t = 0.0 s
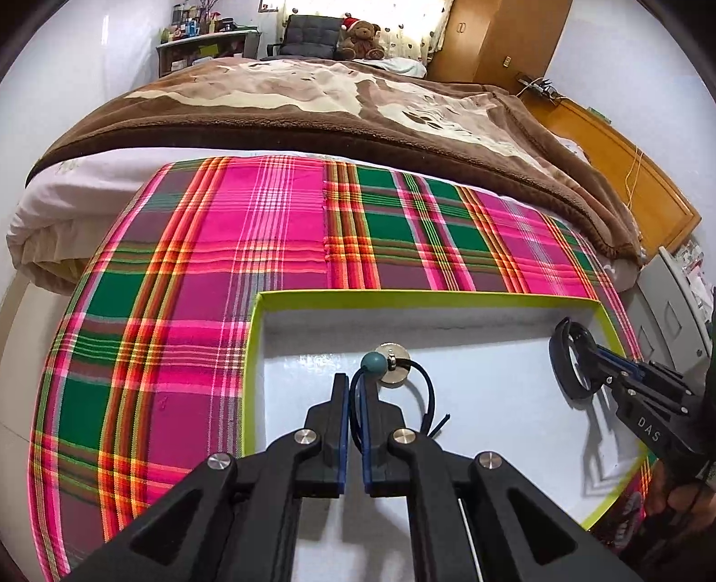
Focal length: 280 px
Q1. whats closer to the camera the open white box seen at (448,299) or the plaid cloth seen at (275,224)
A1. open white box

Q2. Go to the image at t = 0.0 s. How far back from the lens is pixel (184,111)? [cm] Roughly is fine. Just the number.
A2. 40

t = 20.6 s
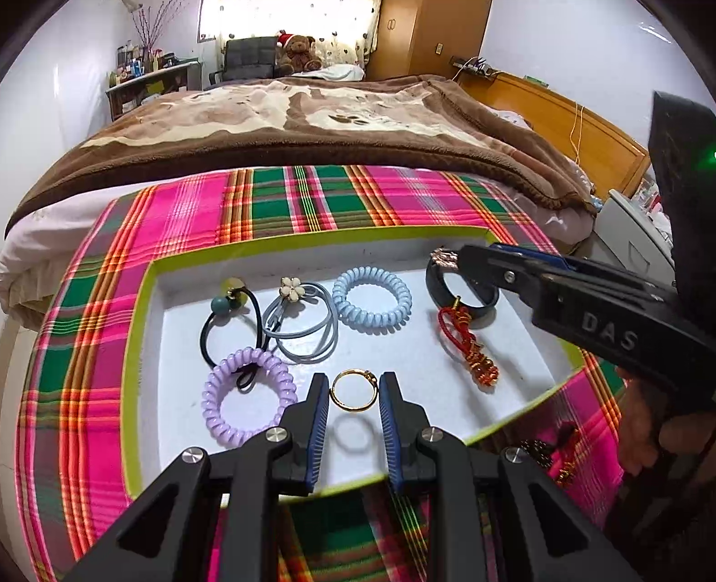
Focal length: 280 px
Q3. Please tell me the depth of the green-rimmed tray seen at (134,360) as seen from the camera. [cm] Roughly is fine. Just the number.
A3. 11

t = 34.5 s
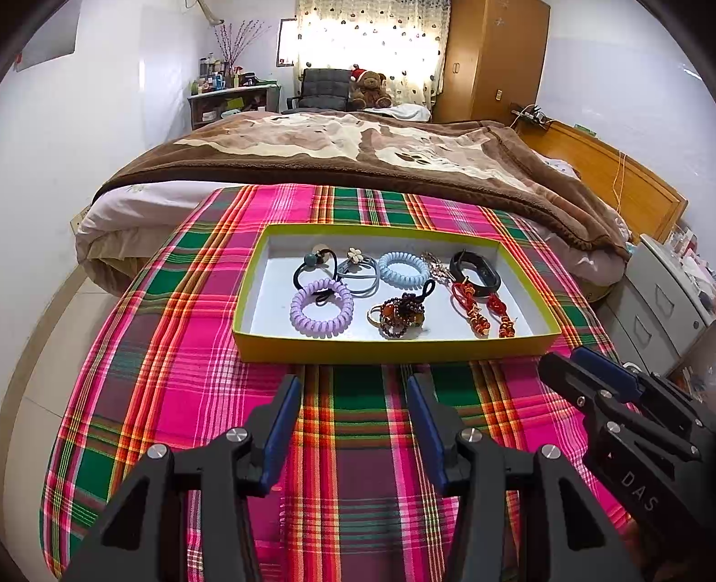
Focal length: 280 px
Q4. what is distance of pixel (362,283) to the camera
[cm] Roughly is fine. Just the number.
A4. 27

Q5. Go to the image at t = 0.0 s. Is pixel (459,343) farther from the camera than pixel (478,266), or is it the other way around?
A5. pixel (478,266)

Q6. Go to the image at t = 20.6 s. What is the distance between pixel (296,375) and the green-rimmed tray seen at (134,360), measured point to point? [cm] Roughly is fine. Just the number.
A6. 10

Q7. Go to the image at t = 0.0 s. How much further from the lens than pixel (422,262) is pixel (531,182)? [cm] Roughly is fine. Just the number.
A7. 22

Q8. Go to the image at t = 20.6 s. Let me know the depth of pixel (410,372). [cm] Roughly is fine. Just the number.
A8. 16

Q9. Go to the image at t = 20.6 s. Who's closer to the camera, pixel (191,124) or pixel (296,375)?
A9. pixel (296,375)

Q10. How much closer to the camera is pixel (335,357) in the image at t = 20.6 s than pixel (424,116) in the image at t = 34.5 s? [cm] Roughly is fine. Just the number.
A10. 189

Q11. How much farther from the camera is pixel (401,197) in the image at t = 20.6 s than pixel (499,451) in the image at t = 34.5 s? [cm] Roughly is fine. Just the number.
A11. 25

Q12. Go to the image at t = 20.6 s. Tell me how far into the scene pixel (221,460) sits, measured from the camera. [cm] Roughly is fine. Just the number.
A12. 7

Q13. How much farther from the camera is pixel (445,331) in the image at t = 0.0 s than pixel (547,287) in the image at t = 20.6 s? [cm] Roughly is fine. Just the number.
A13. 8

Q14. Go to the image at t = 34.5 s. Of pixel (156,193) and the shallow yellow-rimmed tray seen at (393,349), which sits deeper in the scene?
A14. pixel (156,193)

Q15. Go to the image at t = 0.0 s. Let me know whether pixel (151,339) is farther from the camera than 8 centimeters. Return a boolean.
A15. true

